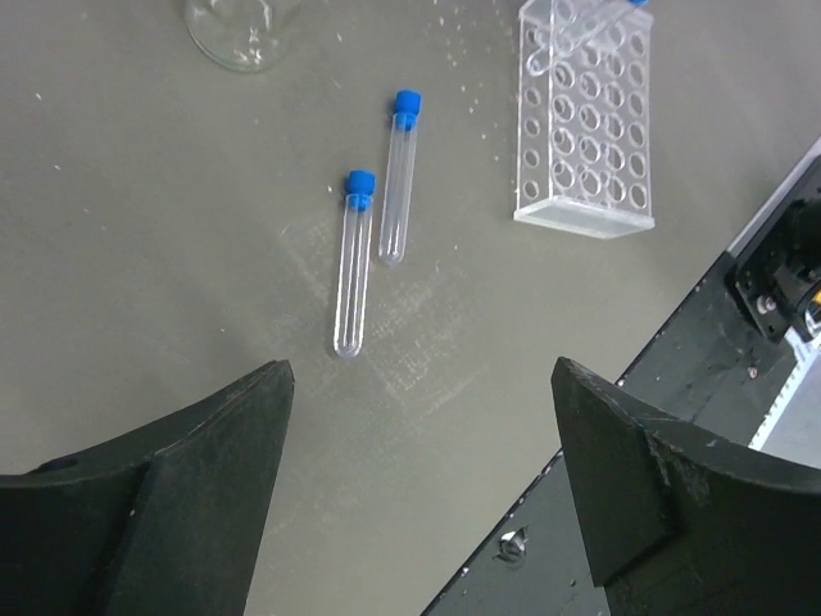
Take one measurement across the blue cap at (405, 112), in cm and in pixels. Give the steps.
Actual size ≈ 1.9 cm
Endpoints: (403, 128), (410, 90)
Size in the image = √((410 − 403)² + (128 − 90)²) = 39 px
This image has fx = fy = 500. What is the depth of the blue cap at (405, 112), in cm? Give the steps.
Depth = focal length × actual size ÷ size in the image = 500 × 1.9 ÷ 39 = 24.4 cm
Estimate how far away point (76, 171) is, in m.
0.194
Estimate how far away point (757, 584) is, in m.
0.061
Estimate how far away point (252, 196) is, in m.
0.224
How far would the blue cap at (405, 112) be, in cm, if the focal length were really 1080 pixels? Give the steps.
Depth = focal length × actual size ÷ size in the image = 1080 × 1.9 ÷ 39 = 52.6 cm
